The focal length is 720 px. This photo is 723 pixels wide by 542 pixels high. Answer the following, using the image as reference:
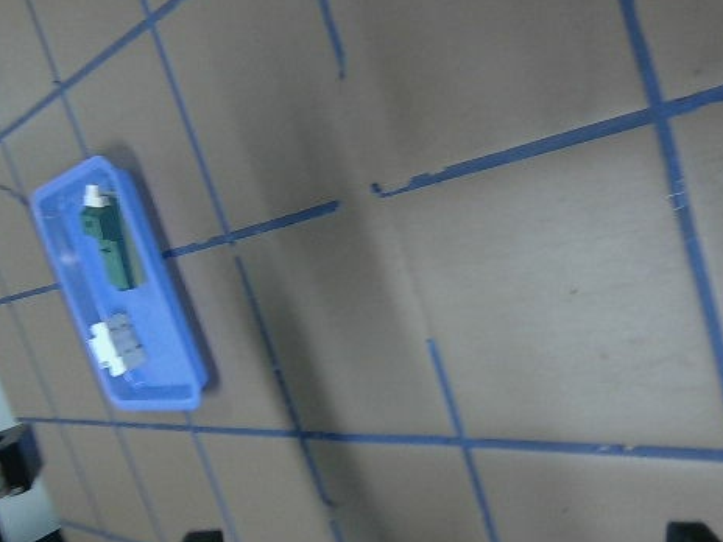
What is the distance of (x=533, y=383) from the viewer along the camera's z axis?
581 millimetres

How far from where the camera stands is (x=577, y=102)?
48.3 cm

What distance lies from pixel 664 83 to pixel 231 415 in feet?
2.18

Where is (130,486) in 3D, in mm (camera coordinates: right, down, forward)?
(-384, 358, 1212)

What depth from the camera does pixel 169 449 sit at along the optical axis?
1071 mm

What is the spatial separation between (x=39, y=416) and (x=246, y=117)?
3.110 feet

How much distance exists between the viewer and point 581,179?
0.50m

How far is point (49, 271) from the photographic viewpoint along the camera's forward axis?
3.787ft

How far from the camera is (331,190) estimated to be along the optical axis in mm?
670

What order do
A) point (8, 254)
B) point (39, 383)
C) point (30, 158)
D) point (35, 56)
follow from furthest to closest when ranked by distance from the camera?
point (39, 383) > point (8, 254) > point (30, 158) > point (35, 56)

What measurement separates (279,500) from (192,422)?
0.575ft

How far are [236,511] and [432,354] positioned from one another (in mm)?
490

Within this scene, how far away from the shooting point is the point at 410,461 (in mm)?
714

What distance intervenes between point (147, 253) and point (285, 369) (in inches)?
9.09

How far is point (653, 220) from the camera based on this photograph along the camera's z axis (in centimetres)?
47.3

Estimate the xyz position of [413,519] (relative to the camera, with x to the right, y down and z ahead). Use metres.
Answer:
(0.054, 0.255, 0.739)

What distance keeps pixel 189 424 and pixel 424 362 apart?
474 mm

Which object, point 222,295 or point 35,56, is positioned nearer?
point 222,295

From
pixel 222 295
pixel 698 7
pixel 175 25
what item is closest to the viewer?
pixel 698 7

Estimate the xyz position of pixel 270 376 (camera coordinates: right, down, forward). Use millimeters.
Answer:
(-104, 120, 832)

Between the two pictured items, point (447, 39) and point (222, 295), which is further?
point (222, 295)

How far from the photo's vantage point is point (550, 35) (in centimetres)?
48.2

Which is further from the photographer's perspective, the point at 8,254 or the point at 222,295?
the point at 8,254
